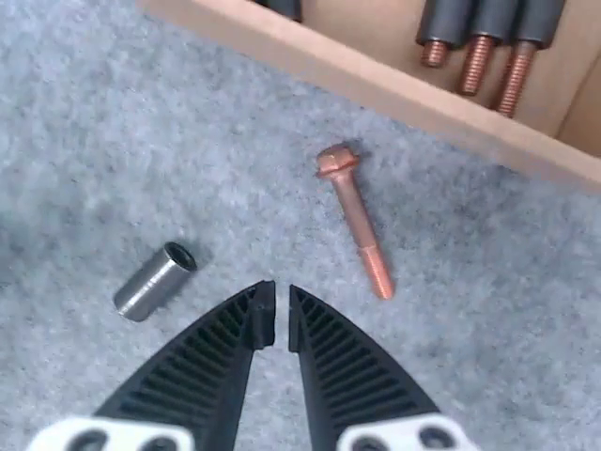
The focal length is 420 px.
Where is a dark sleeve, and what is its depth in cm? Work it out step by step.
Pixel: (155, 280)
Endpoints: (140, 268), (168, 297)
Span in pixels = √((168 - 140)² + (297 - 268)²) = 40 px
Physical span ≈ 1.7 cm
Depth = focal length · physical span / span in pixels = 420 · 1.7 / 40 = 17.9 cm
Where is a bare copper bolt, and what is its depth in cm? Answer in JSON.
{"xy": [356, 221], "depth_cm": 18.6}
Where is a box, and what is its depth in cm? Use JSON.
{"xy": [376, 85], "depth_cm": 11.9}
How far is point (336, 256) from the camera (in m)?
0.199
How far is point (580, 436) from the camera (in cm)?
23.8
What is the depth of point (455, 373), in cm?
22.1
